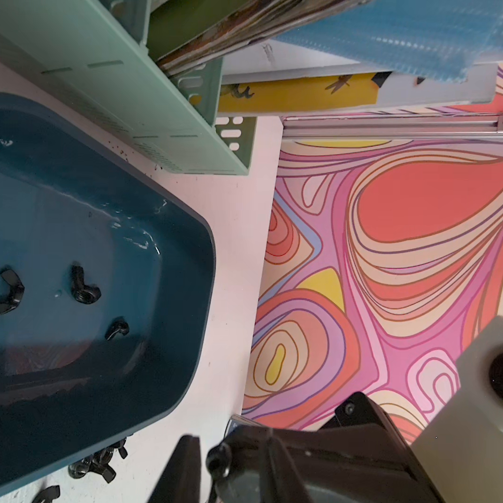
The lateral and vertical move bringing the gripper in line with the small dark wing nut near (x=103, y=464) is 11.7 cm to the left and 18.9 cm down.
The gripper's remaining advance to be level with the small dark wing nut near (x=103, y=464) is 12.4 cm.
